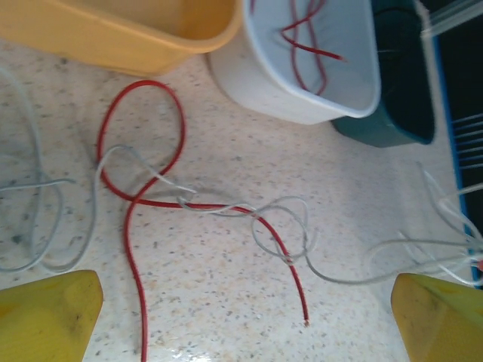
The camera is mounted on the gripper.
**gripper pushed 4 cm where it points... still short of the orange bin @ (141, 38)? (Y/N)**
Y

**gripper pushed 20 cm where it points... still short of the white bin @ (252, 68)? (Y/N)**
N

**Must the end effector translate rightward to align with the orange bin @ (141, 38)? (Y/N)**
N

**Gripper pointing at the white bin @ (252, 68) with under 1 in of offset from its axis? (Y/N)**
N

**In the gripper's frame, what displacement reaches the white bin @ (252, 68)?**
0.3 cm right; 5.0 cm up; 14.4 cm forward

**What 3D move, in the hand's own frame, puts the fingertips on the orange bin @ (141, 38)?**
5.0 cm left; 7.0 cm up; 8.5 cm forward

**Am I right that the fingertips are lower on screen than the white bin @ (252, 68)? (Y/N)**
Y

